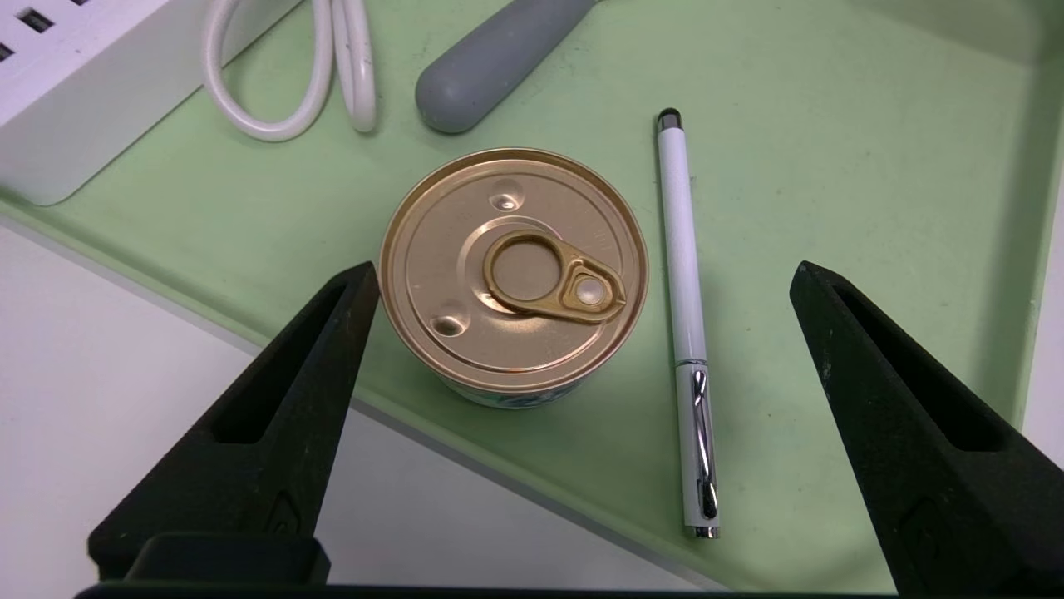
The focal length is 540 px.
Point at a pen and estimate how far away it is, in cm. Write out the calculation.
Position in the image: (682, 249)
Edge pixels: (671, 108), (702, 538)
Apparent size = √((702 - 671)² + (538 - 108)²) = 431 px
Real size ≈ 13.8 cm
Depth = focal length × real size / apparent size = 540 × 13.8 / 431 = 17.3 cm
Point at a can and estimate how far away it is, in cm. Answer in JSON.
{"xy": [514, 266], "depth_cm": 13.6}
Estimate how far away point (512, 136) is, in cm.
19.1
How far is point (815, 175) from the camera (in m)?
0.19
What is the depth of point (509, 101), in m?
0.20
